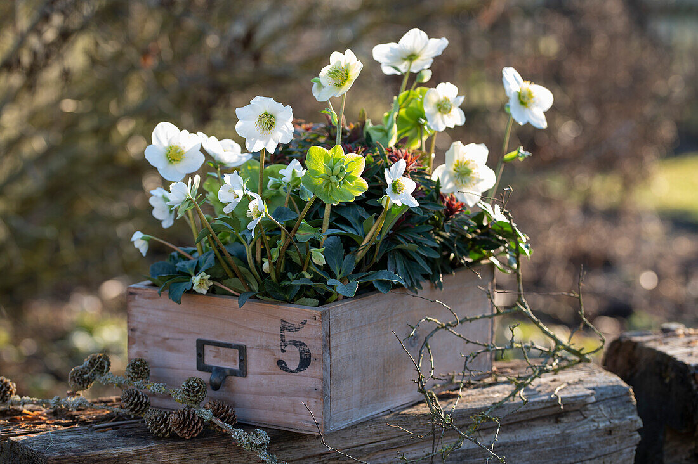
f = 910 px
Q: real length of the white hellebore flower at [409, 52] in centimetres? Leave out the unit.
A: 8.2
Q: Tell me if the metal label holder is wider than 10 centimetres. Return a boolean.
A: false
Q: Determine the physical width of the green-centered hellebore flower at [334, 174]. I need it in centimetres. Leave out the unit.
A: 6.6
